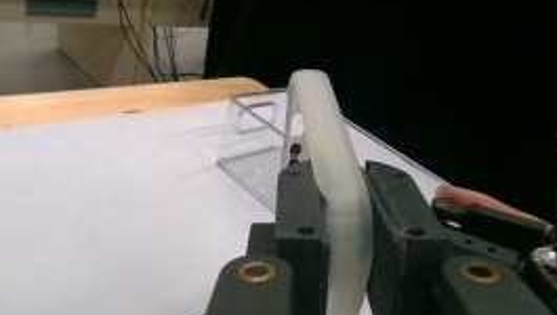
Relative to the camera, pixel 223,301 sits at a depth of 64mm.
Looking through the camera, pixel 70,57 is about 2014mm away.
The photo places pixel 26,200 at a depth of 340mm.
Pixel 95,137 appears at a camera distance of 435mm.
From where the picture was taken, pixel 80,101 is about 519mm away.
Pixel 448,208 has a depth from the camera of 223mm.
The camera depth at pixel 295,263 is 78mm.
